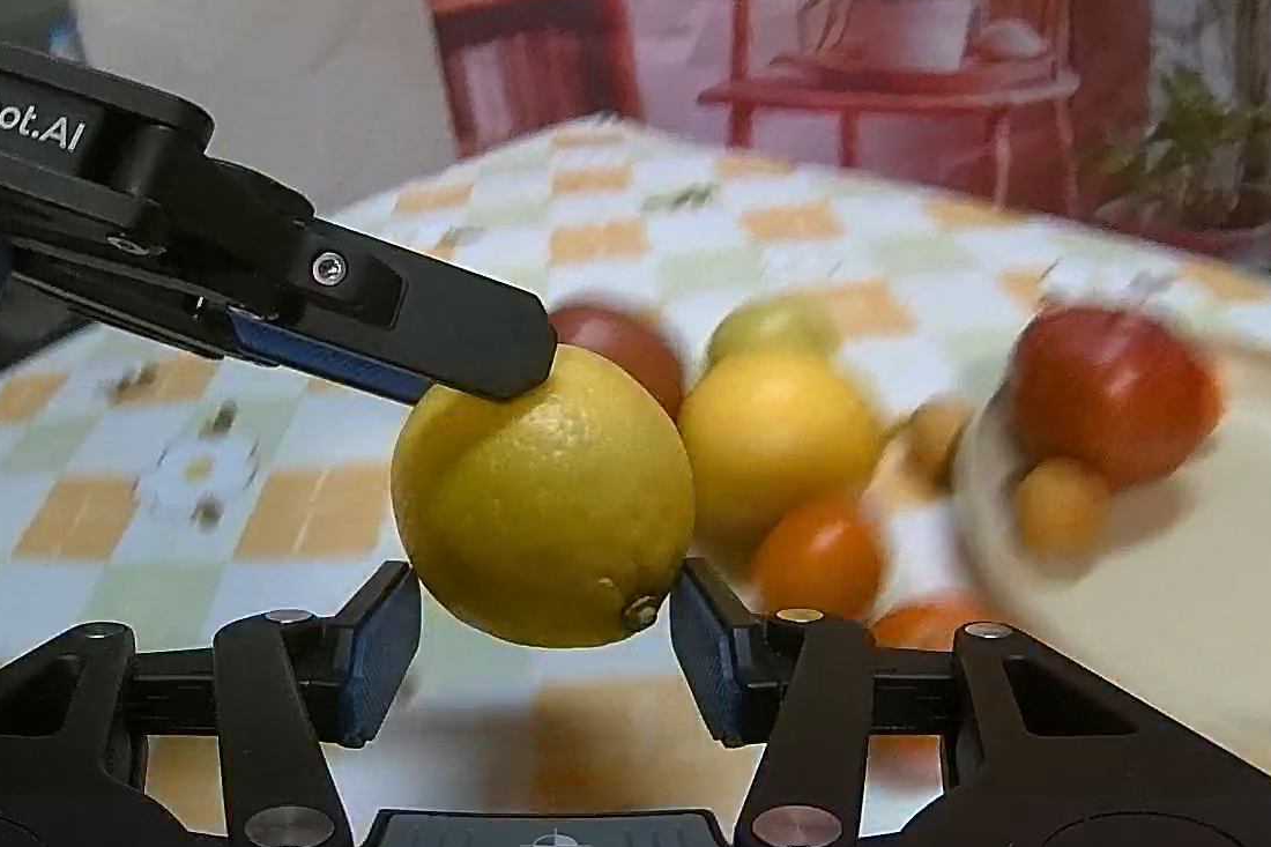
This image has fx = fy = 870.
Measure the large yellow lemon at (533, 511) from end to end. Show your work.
Real span ≈ 4.9 cm
Endpoints: (406, 554), (687, 460)
Span in the image = sqrt((687 - 406)^2 + (554 - 460)^2) = 296 px
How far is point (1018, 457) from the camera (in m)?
0.24
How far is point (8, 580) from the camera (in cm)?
29.2
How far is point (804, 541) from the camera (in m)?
0.21
